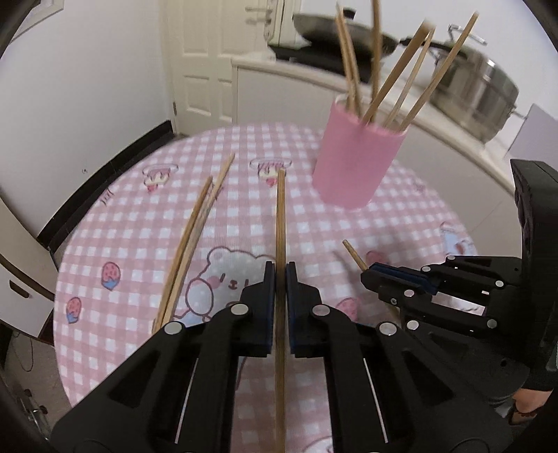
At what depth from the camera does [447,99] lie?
1.273 feet

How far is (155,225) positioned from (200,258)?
6.7 cm

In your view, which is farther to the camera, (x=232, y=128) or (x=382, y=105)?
(x=382, y=105)

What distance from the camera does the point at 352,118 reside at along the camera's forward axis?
167 millimetres

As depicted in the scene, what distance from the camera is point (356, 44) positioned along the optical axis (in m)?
0.39

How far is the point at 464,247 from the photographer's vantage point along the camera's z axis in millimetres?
228

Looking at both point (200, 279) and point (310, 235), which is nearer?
point (200, 279)

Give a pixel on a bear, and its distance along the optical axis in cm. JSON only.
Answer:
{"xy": [223, 278], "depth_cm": 17.9}

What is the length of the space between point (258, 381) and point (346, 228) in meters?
0.17

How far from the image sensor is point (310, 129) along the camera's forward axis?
349 millimetres

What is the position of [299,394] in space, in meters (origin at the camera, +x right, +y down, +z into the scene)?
(0.014, 0.139, 0.123)

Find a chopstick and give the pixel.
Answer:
(279, 223)

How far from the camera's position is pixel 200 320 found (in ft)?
0.50

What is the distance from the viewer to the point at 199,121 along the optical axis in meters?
1.35

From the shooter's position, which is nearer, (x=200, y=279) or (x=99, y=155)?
(x=200, y=279)

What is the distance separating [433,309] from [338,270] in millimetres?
109

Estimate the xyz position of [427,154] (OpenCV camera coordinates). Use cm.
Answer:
(32.2, -13.3, 38.1)

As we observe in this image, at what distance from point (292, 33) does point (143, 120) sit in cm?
117.9

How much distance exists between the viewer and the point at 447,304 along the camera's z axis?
0.17 m
